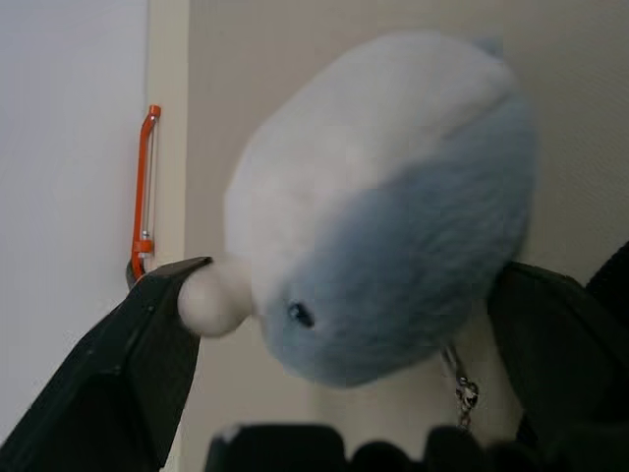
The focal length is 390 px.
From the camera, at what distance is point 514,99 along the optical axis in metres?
0.080

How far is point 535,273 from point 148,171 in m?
0.442

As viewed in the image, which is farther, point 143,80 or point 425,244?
point 143,80

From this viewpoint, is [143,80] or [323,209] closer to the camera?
[323,209]

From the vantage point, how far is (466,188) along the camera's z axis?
0.239 ft

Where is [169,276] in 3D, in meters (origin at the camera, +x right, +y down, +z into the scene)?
(-0.030, 0.008, 0.079)

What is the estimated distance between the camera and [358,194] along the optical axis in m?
0.068

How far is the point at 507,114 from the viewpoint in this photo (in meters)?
0.079

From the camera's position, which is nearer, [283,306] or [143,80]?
[283,306]

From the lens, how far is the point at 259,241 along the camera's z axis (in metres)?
0.077

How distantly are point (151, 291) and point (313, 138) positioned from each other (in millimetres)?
43

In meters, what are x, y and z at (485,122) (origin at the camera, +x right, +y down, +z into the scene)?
(0.034, -0.023, 0.076)

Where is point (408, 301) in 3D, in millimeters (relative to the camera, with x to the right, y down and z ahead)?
(18, 12, 72)

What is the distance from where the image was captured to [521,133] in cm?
8.1

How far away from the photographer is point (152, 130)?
1.430 feet

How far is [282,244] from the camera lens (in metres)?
0.074

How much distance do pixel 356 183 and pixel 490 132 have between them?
31 mm

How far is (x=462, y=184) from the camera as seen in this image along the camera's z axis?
72 millimetres

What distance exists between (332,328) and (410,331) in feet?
0.053

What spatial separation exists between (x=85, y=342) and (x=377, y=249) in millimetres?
52
